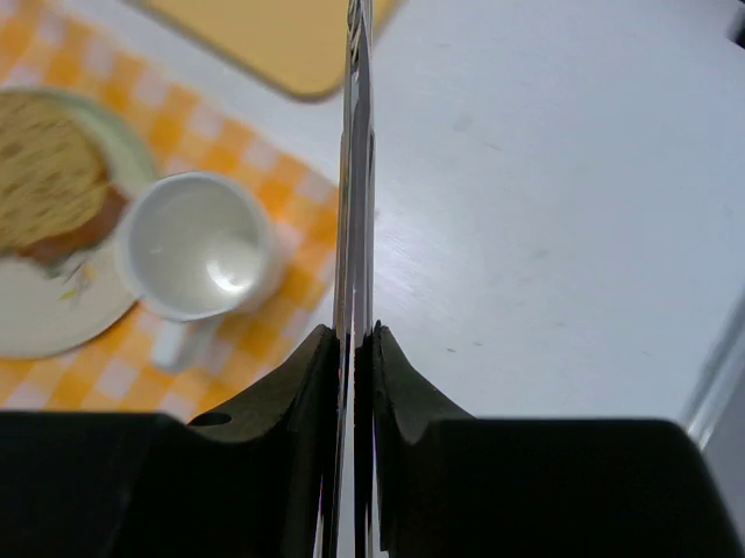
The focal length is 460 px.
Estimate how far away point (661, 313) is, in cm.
37.9
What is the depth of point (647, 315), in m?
0.379
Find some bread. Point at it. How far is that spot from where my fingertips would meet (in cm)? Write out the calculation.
Where the fingertips would meet: pixel (353, 336), depth: about 14.9 cm
Bread: pixel (61, 206), depth: about 32.0 cm
Ahead = object depth - fingertip depth = 32.0 - 14.9 = 17.1 cm
Right of the fingertips: about -21.5 cm
Down from the fingertips: about -7.3 cm
Total distance = sqrt(ahead^2 + right^2 + down^2) = sqrt(17.1^2 + (-21.5)^2 + (-7.3)^2) = 28.4 cm
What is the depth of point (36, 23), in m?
0.364
